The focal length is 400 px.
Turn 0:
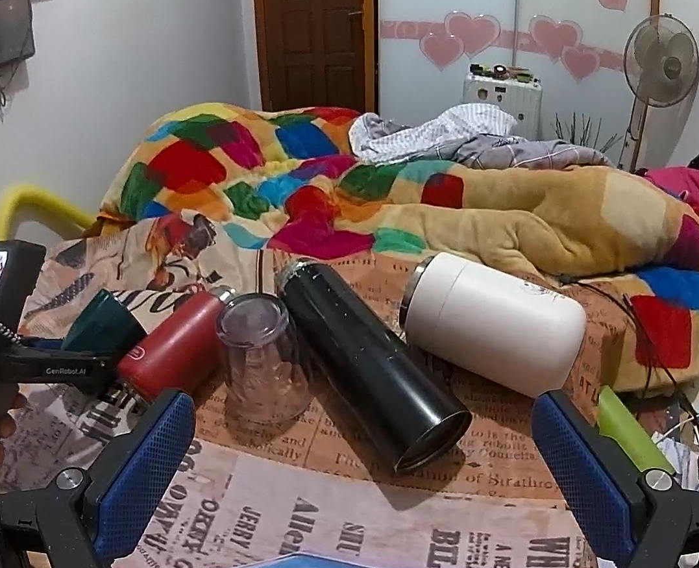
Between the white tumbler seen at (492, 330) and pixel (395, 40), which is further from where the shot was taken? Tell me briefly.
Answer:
Pixel (395, 40), I'd say.
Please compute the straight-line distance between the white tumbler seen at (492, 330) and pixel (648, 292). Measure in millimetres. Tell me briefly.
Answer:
Somewhere around 406 millimeters.
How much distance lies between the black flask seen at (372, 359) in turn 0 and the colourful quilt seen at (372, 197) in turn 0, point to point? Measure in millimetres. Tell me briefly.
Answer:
566 millimeters or so.
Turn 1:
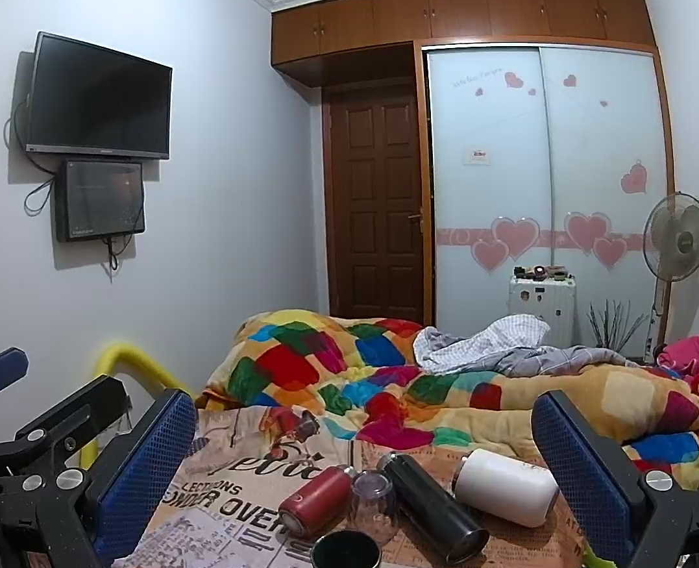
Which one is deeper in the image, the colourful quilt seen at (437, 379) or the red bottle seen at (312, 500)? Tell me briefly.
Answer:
The colourful quilt.
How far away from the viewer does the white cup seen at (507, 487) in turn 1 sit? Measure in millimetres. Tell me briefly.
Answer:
445 millimeters from the camera.
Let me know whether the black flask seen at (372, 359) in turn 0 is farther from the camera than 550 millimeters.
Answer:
no
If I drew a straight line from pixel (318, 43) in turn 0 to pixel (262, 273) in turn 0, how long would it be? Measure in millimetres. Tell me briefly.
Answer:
I get 2475 millimeters.
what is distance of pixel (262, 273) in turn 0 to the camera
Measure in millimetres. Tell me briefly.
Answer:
Approximately 601 millimeters.
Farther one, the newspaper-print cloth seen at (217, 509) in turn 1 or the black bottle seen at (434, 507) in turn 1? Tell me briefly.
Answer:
The newspaper-print cloth is further.
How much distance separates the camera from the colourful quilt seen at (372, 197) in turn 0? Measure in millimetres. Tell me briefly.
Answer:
Roughly 789 millimeters from the viewpoint.
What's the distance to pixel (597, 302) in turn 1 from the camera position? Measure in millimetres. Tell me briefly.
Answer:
Its depth is about 2050 millimeters.
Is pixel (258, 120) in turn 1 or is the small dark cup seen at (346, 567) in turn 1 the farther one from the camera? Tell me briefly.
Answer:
Pixel (258, 120) in turn 1, I'd say.
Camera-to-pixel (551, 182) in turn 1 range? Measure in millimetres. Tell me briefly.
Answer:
About 2064 millimeters.
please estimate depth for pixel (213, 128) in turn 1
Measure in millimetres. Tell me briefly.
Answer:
About 2014 millimeters.
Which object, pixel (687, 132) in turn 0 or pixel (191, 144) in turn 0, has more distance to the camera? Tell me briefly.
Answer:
Pixel (687, 132) in turn 0 lies farther out.
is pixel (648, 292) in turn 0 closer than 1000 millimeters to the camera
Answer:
yes
